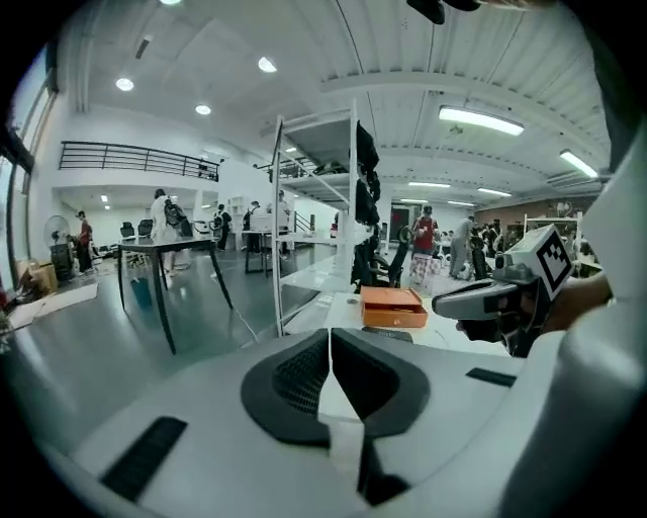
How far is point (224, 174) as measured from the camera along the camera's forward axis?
4.717 m

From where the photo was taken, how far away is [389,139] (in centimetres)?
250.1

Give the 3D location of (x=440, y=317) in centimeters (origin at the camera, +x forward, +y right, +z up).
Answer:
(55.0, 49.8, -26.3)

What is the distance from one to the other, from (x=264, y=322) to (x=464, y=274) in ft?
14.338

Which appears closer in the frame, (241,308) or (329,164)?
(329,164)

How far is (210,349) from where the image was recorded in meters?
0.834

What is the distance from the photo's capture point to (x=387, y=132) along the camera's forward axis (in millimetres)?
2268

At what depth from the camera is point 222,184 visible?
4.759m

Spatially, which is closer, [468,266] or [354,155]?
[354,155]

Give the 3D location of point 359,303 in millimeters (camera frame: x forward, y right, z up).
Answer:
(702, 160, -220)

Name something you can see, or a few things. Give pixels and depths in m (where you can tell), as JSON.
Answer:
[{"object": "case", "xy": [384, 333]}, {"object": "orange box", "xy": [393, 308], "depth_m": 0.611}]

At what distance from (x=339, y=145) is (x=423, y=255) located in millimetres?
2347

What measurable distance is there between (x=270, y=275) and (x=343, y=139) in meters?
2.226

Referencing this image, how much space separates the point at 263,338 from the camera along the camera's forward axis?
110.4cm

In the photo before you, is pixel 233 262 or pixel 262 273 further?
pixel 233 262

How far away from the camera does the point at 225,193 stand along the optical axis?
4791 mm

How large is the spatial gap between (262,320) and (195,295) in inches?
42.02

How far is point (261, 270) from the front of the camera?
268.8 cm
